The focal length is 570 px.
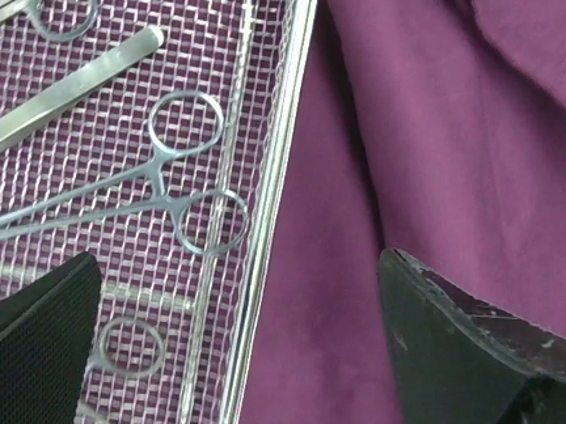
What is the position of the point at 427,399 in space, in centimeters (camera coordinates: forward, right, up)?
(11.4, 2.8, -3.6)

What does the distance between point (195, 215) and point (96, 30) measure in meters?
0.090

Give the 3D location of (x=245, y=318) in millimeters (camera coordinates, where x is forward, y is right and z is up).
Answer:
(180, -12, -34)

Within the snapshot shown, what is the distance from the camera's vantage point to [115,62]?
0.755ft

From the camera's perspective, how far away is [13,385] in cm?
9.0

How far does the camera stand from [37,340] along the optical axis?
0.100m

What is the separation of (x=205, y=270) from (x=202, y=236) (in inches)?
0.58

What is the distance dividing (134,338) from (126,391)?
0.025 meters

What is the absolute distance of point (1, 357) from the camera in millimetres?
86

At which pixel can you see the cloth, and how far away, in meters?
[486,140], 0.243 meters

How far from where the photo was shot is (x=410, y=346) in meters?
0.124

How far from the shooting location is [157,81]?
23.8cm

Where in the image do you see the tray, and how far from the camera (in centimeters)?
[279,140], 17.8 centimeters

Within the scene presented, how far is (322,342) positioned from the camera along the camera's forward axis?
24.7 cm

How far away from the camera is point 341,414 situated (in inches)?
9.79

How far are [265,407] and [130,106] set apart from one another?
0.142m
